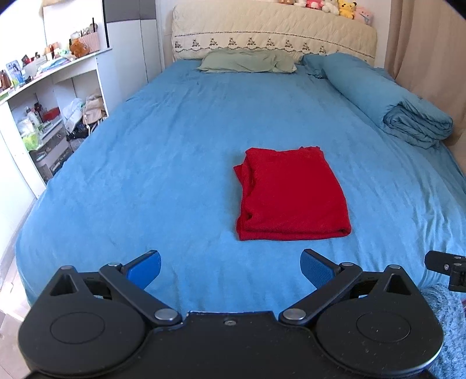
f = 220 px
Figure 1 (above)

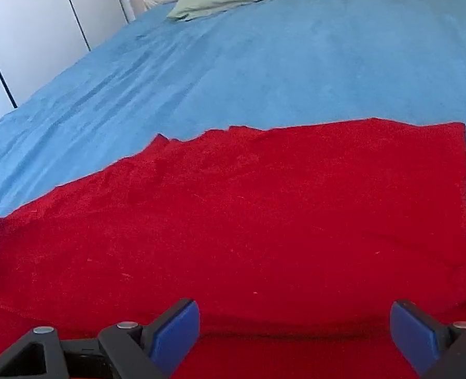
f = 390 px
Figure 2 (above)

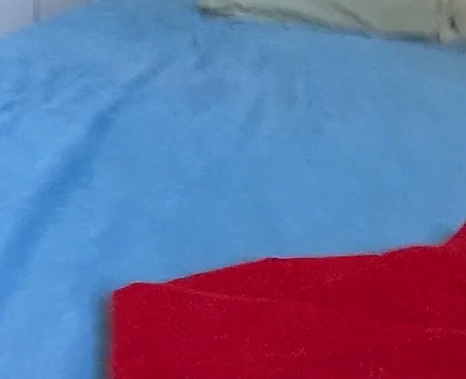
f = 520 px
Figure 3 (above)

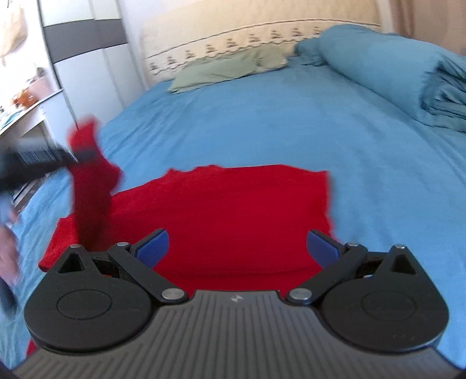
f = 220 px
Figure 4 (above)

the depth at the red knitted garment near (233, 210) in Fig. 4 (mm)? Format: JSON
{"answer_mm": 324}

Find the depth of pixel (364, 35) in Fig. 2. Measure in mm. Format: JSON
{"answer_mm": 524}

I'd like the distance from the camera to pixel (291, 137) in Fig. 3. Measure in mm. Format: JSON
{"answer_mm": 424}

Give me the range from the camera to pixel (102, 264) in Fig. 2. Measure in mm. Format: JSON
{"answer_mm": 274}

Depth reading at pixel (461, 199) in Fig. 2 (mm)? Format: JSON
{"answer_mm": 206}

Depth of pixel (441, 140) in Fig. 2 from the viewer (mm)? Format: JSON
{"answer_mm": 257}

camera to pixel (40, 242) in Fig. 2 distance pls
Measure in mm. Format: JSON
{"answer_mm": 328}

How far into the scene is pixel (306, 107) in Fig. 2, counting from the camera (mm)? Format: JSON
{"answer_mm": 389}

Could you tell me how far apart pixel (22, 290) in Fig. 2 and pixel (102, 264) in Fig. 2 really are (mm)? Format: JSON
{"answer_mm": 84}

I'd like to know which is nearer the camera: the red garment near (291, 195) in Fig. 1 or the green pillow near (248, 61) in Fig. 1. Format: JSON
{"answer": "red garment"}

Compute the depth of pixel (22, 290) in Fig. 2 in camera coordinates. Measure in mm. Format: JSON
{"answer_mm": 281}

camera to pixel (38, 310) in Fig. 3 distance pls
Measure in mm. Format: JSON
{"answer_mm": 222}

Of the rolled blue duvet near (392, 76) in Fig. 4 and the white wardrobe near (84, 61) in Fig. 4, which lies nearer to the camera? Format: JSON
{"answer": "rolled blue duvet"}

